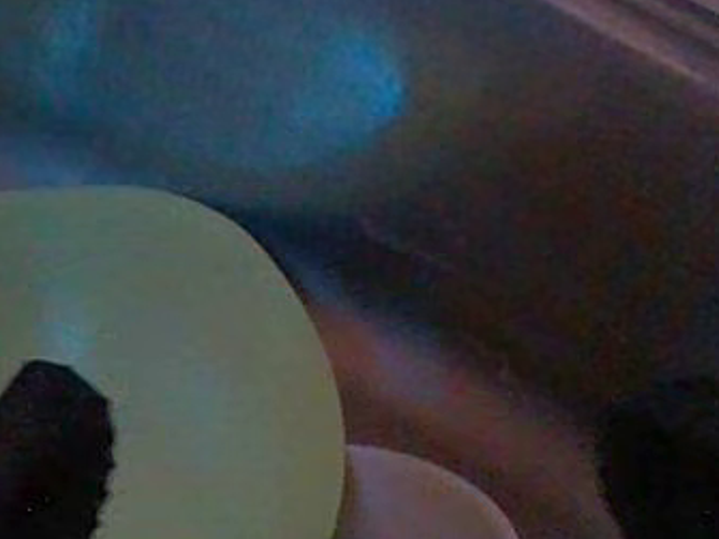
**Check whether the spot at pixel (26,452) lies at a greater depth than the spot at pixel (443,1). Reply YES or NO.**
NO

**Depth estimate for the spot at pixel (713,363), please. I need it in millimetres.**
329

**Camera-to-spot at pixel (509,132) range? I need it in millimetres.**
315

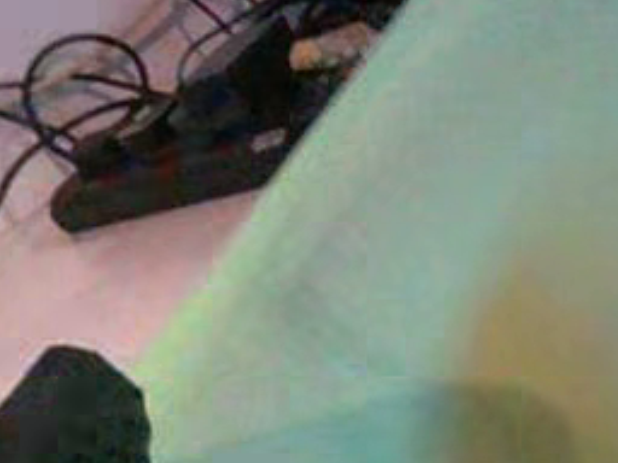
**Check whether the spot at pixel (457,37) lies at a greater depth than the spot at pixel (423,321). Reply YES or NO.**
YES

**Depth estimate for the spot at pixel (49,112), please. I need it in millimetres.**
754

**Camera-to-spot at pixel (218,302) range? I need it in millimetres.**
231

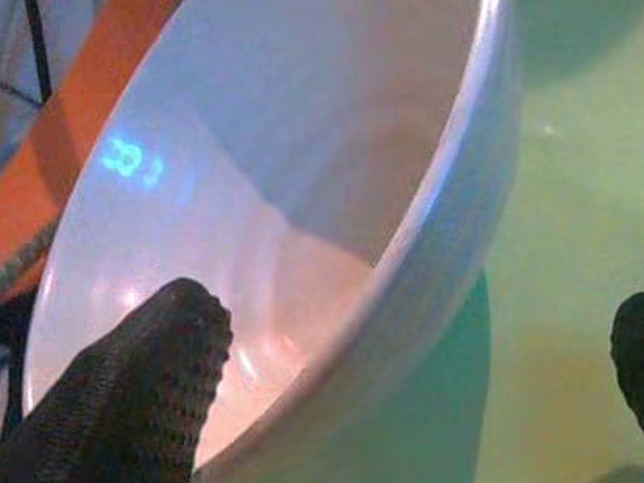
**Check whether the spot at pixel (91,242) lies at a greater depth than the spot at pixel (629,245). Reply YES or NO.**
YES

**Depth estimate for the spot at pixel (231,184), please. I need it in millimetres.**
184

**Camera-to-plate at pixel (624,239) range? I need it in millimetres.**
132

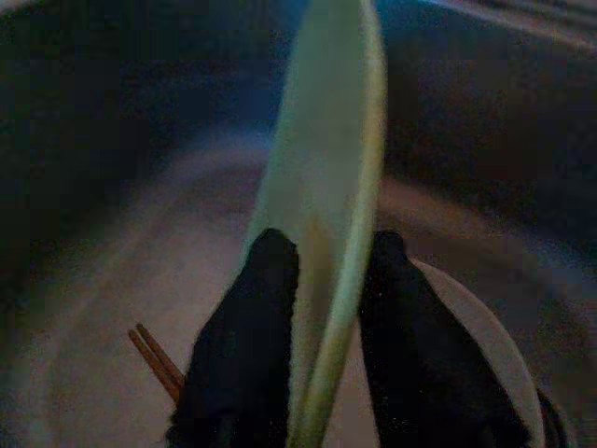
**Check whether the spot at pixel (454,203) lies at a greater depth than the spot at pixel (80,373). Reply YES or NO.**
YES

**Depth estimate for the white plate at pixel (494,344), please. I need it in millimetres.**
268

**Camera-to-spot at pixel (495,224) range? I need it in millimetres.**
332

